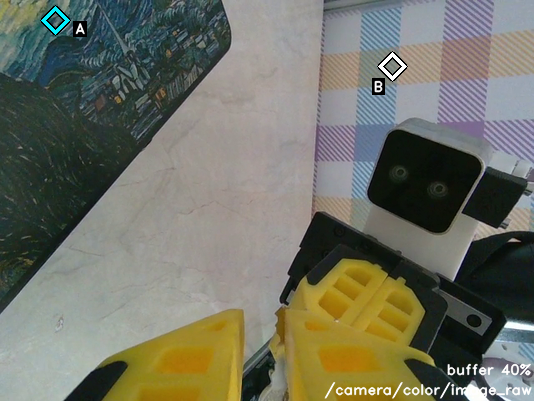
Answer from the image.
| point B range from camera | 30 inches. |
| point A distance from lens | 5 inches. |
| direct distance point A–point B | 30 inches. |
